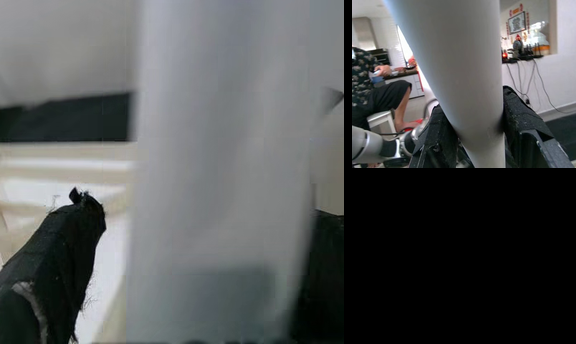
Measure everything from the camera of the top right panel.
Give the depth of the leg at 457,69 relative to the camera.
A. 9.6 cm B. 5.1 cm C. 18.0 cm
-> B.
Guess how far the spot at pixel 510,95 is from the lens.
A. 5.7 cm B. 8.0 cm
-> B.
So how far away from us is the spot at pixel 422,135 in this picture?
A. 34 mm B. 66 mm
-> B.
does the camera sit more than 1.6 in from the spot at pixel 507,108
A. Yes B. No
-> A.
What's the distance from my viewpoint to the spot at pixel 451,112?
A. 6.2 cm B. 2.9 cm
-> A.
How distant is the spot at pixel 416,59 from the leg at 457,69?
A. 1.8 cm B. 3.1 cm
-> A.
